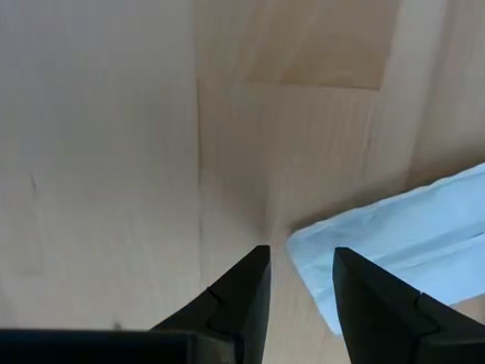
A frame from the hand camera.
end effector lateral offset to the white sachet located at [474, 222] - Right by 54 mm
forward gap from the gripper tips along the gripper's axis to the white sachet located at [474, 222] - 5 mm
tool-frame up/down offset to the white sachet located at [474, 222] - Up by 11 mm
